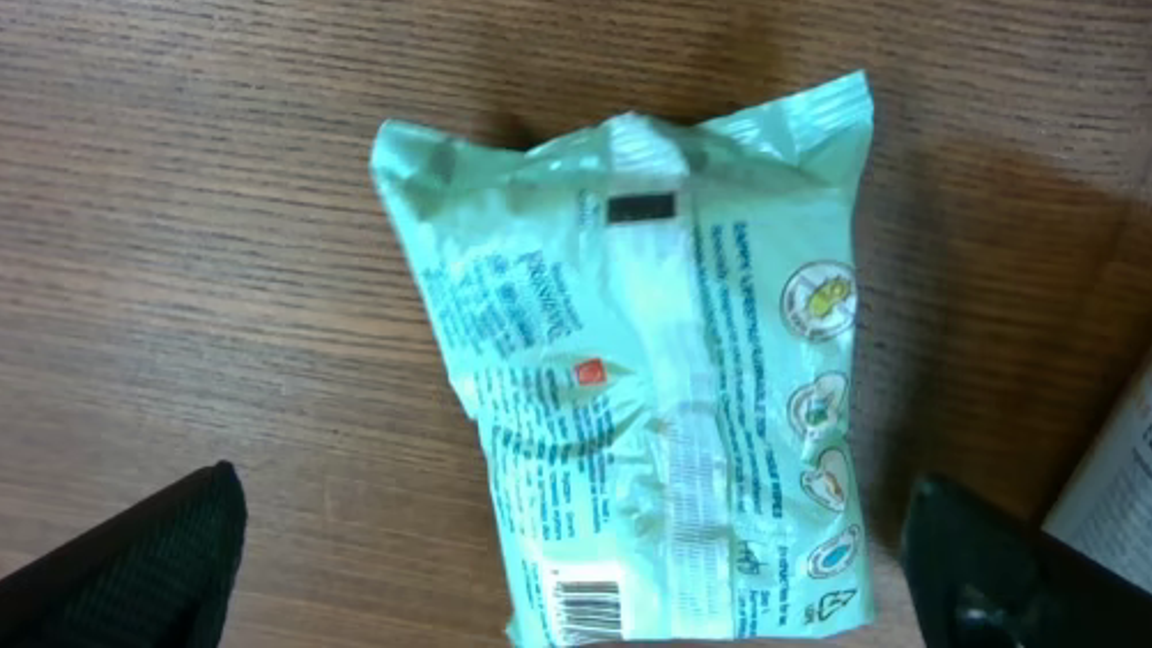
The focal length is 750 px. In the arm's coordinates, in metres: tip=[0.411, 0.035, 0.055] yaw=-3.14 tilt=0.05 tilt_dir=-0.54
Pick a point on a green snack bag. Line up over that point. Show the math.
Green snack bag: pixel (633, 267)
Where the gripper would land: (580, 380)
Error right in the picture: about 0.007 m
Error up in the picture: about 0.020 m
Picture right, in the arm's axes = (cos(yaw), sin(yaw)) = (cos(-3.14), sin(-3.14)) = (-1.000, -0.002)
Picture up, in the arm's axes = (-sin(yaw), cos(yaw)) = (0.002, -1.000)
Move = error right * picture right + error up * picture up = 0.007 * (-1.000, -0.002) + 0.020 * (0.002, -1.000) = (-0.007, -0.020) m
New position = tip + move = (0.411, 0.035) + (-0.007, -0.020) = (0.404, 0.015) m
Length of the move = sqrt((-0.007)^2 + (-0.020)^2) = 0.021 m
Lined up before the move (within 0.02 m)? 0.021 >= 0.02, so no
